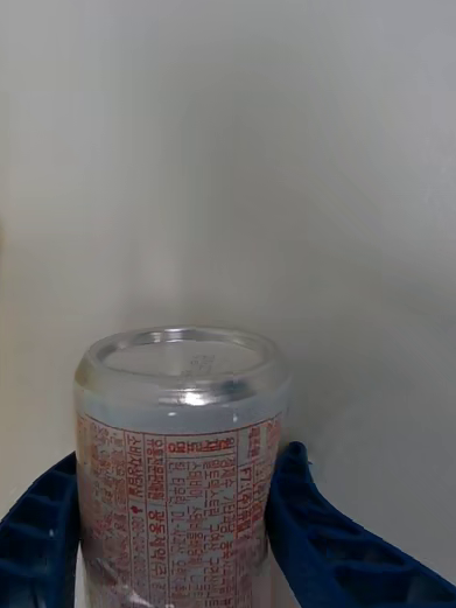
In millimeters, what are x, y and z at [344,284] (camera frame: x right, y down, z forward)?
(31, -5, 124)

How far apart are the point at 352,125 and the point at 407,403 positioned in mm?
74

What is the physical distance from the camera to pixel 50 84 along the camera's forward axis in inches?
5.59

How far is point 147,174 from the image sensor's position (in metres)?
0.137

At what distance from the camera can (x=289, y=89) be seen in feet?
0.393

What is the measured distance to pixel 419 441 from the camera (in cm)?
12.5

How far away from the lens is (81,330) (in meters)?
0.155

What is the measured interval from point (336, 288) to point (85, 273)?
8.1cm

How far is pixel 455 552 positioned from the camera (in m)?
0.127

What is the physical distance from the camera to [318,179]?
121 mm

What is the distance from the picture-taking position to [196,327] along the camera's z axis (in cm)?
13.9

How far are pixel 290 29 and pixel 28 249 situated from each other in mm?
106

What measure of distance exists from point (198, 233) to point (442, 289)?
6.7 cm

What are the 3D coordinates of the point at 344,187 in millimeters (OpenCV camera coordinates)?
(30, -30, 120)

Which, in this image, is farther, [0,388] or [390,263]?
[0,388]

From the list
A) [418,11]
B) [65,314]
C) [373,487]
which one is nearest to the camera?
[418,11]

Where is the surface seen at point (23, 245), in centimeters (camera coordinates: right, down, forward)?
(-7.1, -2.0, 15.6)

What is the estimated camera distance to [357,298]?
124 mm

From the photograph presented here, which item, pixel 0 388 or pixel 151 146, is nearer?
pixel 151 146

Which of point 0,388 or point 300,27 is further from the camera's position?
point 0,388

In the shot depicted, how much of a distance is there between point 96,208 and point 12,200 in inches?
1.33

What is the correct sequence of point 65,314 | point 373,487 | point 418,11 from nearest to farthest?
point 418,11 < point 373,487 < point 65,314

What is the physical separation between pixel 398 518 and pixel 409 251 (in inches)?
3.01
